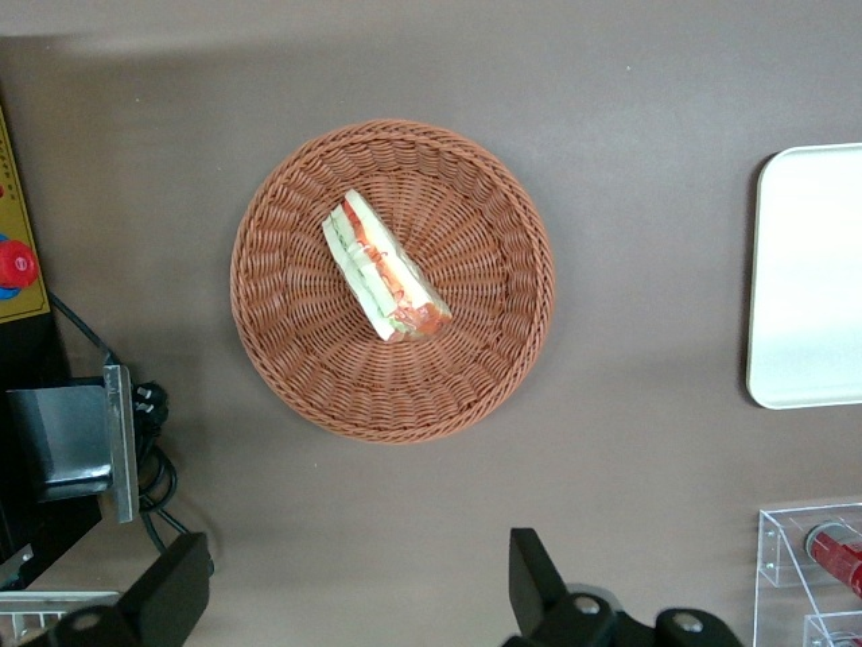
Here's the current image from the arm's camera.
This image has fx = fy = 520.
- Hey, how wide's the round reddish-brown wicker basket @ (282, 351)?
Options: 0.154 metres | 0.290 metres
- 0.290 metres
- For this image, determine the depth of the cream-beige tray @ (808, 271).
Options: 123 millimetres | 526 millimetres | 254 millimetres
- 526 millimetres
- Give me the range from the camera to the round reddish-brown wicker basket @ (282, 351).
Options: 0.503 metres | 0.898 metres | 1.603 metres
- 0.503 metres
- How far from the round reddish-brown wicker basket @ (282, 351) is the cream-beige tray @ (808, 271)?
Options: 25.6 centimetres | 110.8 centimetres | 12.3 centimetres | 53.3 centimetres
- 53.3 centimetres
